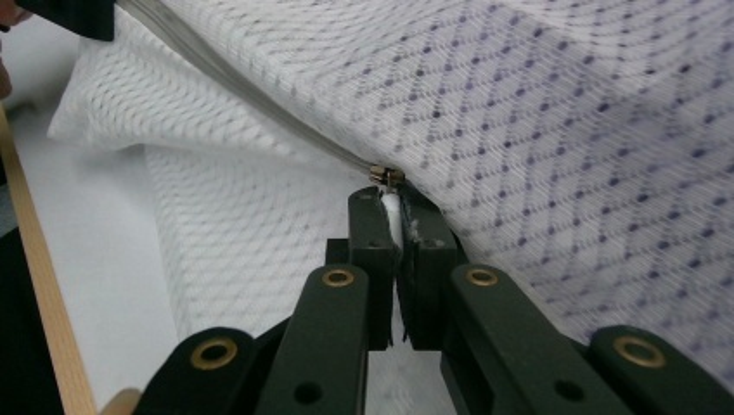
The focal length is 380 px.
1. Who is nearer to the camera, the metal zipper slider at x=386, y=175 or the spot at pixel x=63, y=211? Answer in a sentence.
The metal zipper slider at x=386, y=175 is in front.
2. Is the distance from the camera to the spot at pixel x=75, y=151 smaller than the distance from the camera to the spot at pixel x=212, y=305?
No
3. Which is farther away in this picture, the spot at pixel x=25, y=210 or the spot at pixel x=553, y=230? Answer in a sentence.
The spot at pixel x=25, y=210 is the farther one.
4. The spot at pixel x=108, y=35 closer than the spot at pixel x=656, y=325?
No
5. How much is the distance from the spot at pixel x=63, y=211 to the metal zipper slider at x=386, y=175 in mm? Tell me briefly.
Somewhere around 184mm.
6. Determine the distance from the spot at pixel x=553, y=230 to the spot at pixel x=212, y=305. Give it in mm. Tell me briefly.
roughly 120mm
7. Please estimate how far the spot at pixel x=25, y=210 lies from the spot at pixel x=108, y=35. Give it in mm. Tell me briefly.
Roughly 110mm.
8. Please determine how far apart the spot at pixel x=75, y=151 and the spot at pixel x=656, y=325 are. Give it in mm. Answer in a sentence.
The distance is about 279mm.
